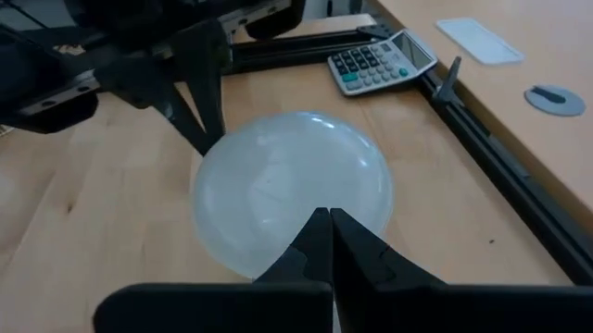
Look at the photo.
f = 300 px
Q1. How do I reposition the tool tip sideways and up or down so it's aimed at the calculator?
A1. 11.4cm to the right / 4.0cm up

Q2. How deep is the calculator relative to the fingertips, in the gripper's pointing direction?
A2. 39.8cm

